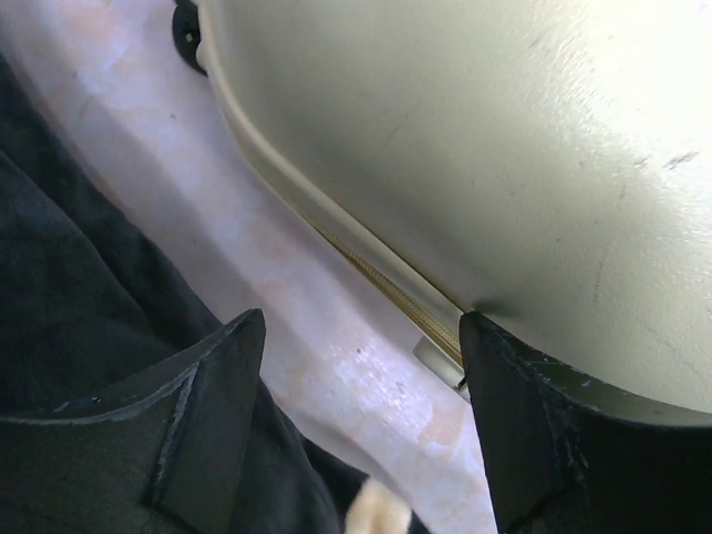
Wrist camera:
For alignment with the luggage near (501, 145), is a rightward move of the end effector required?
Yes.
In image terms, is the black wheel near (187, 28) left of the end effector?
Yes.
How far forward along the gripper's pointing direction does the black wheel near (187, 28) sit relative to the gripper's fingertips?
19 centimetres.
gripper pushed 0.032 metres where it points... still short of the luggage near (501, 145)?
No.
